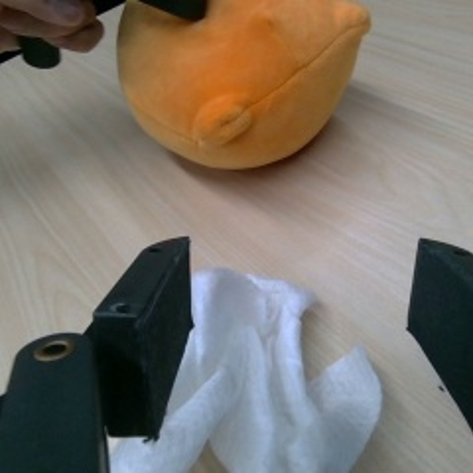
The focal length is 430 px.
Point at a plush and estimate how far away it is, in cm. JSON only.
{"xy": [235, 77], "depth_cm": 20.4}
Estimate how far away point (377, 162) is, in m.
0.245
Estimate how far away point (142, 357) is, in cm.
7.1
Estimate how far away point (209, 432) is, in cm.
14.7
